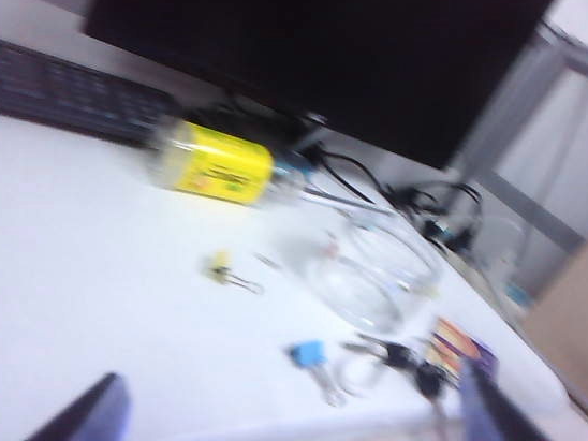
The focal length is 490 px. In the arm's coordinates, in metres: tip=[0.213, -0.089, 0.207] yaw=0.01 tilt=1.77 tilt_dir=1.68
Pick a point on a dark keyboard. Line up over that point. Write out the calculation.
Dark keyboard: pixel (60, 92)
Where the gripper would land: below the picture
Offset right in the picture: about -0.221 m
Offset up in the picture: about 0.371 m
Picture right, in the arm's axes = (cos(yaw), sin(yaw)) = (cos(0.01), sin(0.01)) = (1.000, 0.010)
Picture up, in the arm's axes = (-sin(yaw), cos(yaw)) = (-0.010, 1.000)
Move = offset right * picture right + offset up * picture up = -0.221 * (1.000, 0.010) + 0.371 * (-0.010, 1.000) = (-0.225, 0.369) m
Goal = tip + move = (0.213, -0.089) + (-0.225, 0.369) = (-0.012, 0.280) m
Length of the move = sqrt((-0.225)^2 + 0.369^2) = 0.432 m
Already lined up (within 0.02 m)? 0.432 >= 0.02, so no
